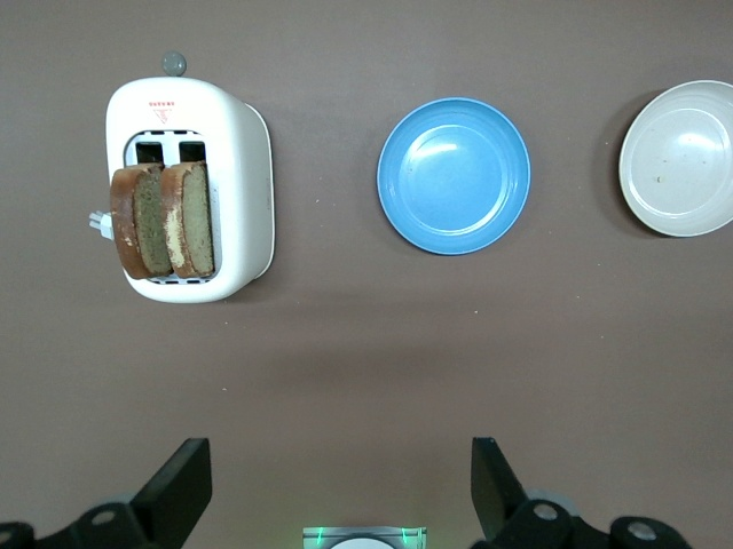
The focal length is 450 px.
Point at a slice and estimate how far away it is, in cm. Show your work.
Pixel: (184, 182)
Edge pixels: (182, 164), (191, 277)
Size in pixels = √((191 − 182)² + (277 − 164)²) = 113 px
Real size ≈ 9.9 cm
Distance = focal length × real size / size in pixels = 450 × 9.9 / 113 = 39.4 cm
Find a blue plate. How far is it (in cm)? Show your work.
Pixel: (454, 160)
Edge pixels: (398, 231), (509, 121)
Size in pixels = √((509 − 398)² + (231 − 121)²) = 156 px
Real size ≈ 19.8 cm
Distance = focal length × real size / size in pixels = 450 × 19.8 / 156 = 57.1 cm
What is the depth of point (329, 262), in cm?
61.1
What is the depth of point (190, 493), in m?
0.13
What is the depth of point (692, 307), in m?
0.64
